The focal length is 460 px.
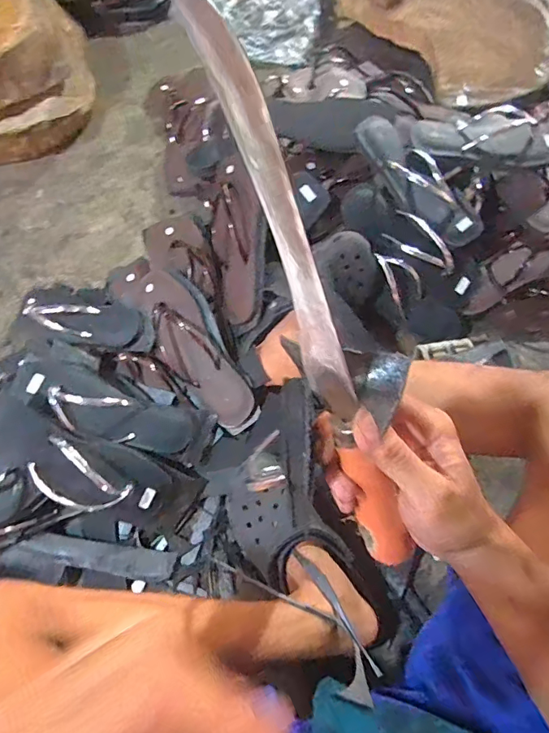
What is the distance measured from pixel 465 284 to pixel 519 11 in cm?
58.6

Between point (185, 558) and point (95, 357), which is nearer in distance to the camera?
point (185, 558)

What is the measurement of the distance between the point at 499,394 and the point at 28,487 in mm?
554

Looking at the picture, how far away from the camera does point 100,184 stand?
0.86 m

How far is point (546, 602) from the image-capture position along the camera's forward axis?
0.932ft

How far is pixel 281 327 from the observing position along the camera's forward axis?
2.099ft

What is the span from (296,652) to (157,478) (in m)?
0.27

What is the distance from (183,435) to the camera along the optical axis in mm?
637

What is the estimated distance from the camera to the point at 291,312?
24.89 inches

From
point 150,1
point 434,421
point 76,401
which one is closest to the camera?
point 434,421

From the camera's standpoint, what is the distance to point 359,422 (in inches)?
9.89

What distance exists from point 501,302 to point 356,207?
27.0 centimetres

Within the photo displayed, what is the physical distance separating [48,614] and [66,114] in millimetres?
822

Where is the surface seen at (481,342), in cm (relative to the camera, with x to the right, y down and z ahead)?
(30.6, -3.5, 68.3)

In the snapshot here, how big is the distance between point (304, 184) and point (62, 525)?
1.935 ft

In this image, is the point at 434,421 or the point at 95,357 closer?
the point at 434,421

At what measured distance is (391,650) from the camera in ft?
1.79

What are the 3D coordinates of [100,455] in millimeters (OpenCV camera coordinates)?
(-220, 112, 585)

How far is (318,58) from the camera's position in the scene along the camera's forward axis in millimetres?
904

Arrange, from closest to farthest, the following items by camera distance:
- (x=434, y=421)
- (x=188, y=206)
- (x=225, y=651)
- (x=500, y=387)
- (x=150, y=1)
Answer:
(x=434, y=421) → (x=225, y=651) → (x=500, y=387) → (x=188, y=206) → (x=150, y=1)

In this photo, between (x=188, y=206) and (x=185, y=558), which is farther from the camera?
(x=188, y=206)

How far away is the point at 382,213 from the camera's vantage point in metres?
0.67

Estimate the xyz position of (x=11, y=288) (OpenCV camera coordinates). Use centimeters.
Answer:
(-44.6, -13.3, 78.7)
